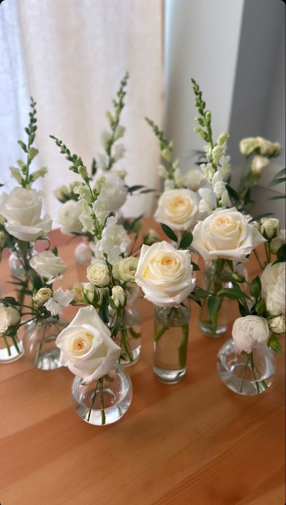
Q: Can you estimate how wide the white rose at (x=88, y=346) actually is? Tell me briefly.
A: The white rose at (x=88, y=346) is roughly 8.5 centimetres across.
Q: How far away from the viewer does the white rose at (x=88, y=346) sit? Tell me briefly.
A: In camera coordinates, the white rose at (x=88, y=346) has a depth of 66.2 centimetres.
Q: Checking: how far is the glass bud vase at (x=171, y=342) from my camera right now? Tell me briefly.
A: In camera coordinates, the glass bud vase at (x=171, y=342) has a depth of 80.6 centimetres.
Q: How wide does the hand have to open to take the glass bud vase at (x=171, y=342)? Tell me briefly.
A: The glass bud vase at (x=171, y=342) is approximately 4.6 centimetres in width.
